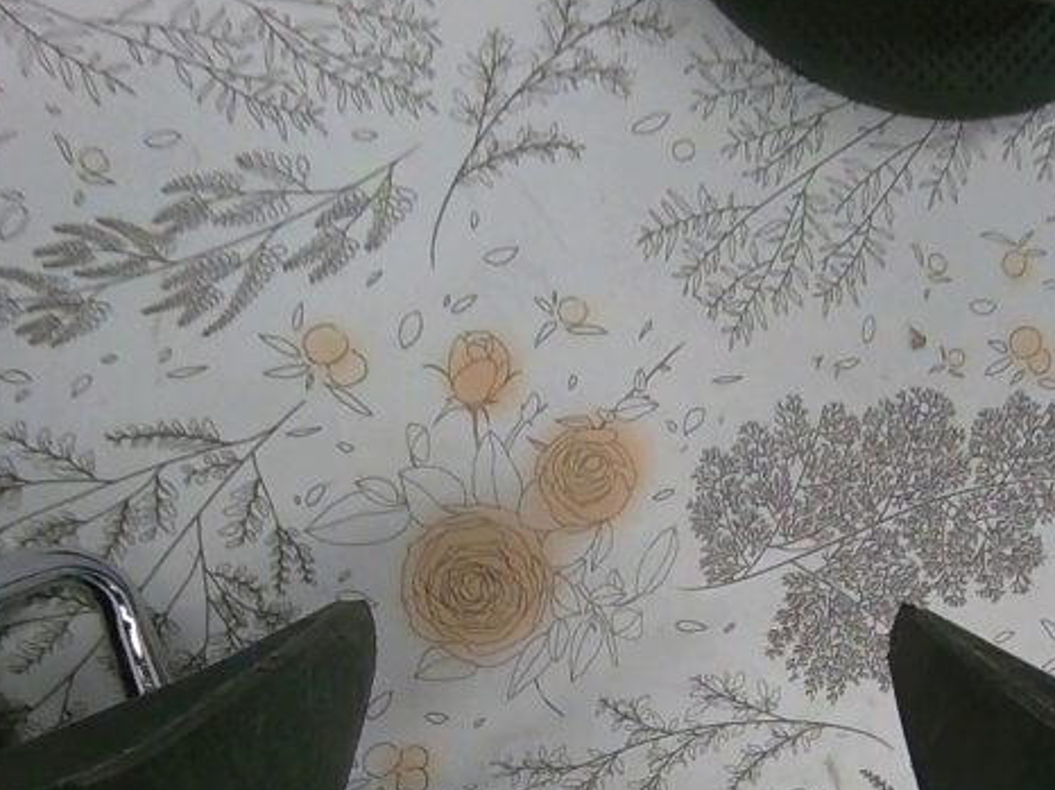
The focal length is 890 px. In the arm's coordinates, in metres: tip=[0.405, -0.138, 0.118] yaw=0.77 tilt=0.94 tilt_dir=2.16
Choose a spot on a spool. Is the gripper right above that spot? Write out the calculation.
Spool: at (918, 41)
Where the gripper would land: (555, 600)
Offset right in the picture ≈ 0.104 m
Offset up in the picture ≈ 0.163 m
Picture right, in the arm's axes = (cos(yaw), sin(yaw)) = (cos(0.77), sin(0.77)) = (0.718, 0.696)
Picture up, in the arm's axes = (-sin(yaw), cos(yaw)) = (-0.696, 0.718)
Move = offset right × picture right + offset up × picture up = 0.104 × (0.718, 0.696) + 0.163 × (-0.696, 0.718) = (-0.039, 0.189) m
Target = tip + move = (0.405, -0.138) + (-0.039, 0.189) = (0.366, 0.051) m
Distance to move = √((-0.039)² + 0.189²) = 0.193 m
Lined up (within 0.02 m)? 0.193 ≥ 0.02, so no
